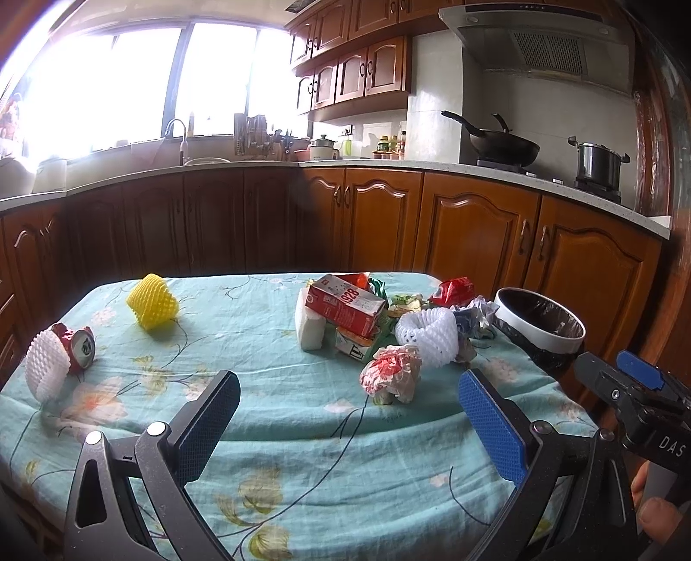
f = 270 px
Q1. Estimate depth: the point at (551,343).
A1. Depth: 36.6 cm.

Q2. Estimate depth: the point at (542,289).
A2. Depth: 73.6 cm.

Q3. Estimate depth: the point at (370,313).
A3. Depth: 32.5 cm.

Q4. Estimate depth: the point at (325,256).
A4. Depth: 155.0 cm.

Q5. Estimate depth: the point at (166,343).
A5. Depth: 32.7 cm.

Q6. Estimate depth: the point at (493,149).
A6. Depth: 86.3 cm.

